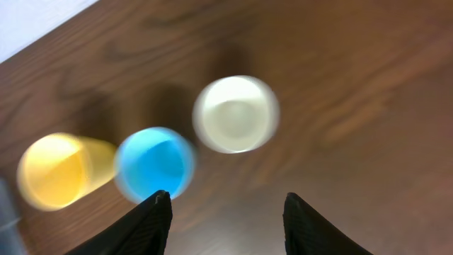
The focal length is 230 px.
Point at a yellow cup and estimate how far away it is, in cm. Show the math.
Location: (66, 167)
Endpoints: (47, 135), (83, 195)
Size in pixels = sqrt((83 - 47)^2 + (195 - 135)^2) = 70 px
Physical size: about 7.5 cm
Depth = focal length * physical size / size in pixels = 230 * 7.5 / 70 = 24.6 cm
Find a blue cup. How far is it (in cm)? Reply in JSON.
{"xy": [154, 154], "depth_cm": 30.5}
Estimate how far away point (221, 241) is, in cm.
30.7
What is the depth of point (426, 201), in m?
0.29
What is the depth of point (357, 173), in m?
0.30
